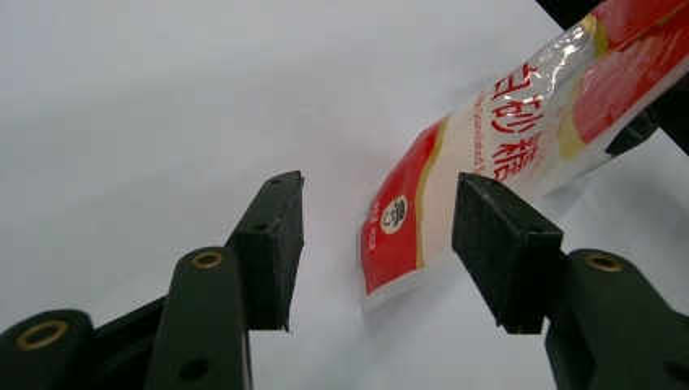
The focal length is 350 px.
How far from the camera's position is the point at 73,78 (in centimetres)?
19.4

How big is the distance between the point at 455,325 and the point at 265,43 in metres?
0.24

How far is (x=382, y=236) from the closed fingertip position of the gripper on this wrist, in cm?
8.3

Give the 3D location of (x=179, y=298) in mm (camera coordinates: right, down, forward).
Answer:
(-29, 18, 61)

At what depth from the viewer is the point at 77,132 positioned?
0.18 m

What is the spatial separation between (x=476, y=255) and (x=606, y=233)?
330mm

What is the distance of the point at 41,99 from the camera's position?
0.18 metres

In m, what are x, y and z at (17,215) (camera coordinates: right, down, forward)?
(-0.145, 0.009, 0.155)

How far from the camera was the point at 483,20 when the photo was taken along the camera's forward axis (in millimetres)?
446

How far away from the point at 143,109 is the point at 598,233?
0.39 m

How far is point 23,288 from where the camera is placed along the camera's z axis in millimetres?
145

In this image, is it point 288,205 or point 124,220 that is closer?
point 288,205

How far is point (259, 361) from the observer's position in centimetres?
16.4

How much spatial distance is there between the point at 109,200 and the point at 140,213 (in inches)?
0.61

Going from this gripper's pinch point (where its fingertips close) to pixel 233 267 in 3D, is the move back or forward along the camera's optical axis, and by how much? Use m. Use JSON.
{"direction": "back", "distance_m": 0.042}

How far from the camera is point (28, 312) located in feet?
0.47

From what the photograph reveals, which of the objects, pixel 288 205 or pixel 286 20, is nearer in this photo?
pixel 288 205

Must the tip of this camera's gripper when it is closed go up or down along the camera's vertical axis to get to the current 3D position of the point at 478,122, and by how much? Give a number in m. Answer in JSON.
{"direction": "up", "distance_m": 0.037}

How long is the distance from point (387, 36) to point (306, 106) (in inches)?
5.60

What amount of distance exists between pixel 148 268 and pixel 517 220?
0.528ft

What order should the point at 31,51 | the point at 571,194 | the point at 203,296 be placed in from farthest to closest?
the point at 571,194 > the point at 31,51 > the point at 203,296

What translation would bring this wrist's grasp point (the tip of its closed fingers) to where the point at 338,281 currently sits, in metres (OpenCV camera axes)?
(-0.013, 0.047, 0.089)

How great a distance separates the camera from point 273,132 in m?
0.23

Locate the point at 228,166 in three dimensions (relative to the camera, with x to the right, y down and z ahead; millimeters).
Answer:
(-68, -17, 207)

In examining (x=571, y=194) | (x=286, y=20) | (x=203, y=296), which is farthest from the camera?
(x=571, y=194)

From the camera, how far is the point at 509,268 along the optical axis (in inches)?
3.00

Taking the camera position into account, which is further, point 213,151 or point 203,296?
point 213,151
